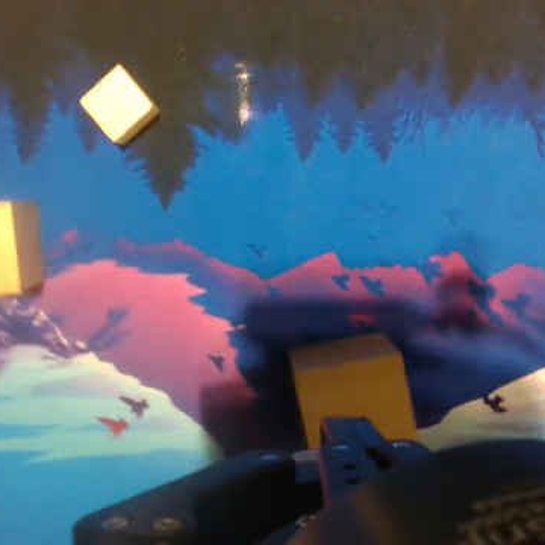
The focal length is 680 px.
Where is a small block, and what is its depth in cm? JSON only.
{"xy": [117, 103], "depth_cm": 38.5}
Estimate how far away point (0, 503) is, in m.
0.451
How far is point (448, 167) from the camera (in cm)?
41.3
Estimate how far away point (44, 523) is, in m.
0.452
